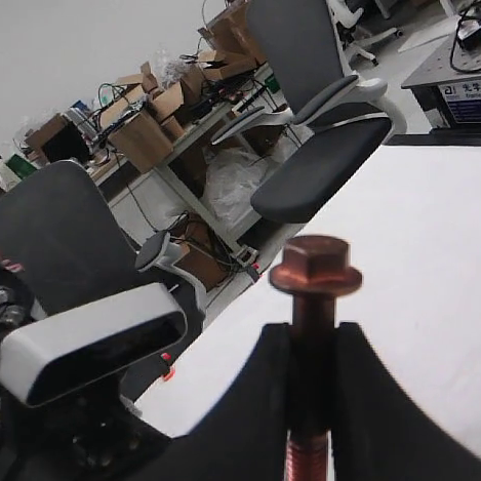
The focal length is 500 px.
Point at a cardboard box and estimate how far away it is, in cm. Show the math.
Location: (141, 138)
Edge pixels: (126, 156), (160, 127)
Apparent size = sqrt((160 - 126)^2 + (156 - 127)^2) = 45 px
Physical size ≈ 17.9 cm
Distance from the camera = focal length * physical size / apparent size = 500 * 17.9 / 45 = 198.9 cm
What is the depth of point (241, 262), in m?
2.37
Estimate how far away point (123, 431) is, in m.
0.19
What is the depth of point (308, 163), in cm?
168.0
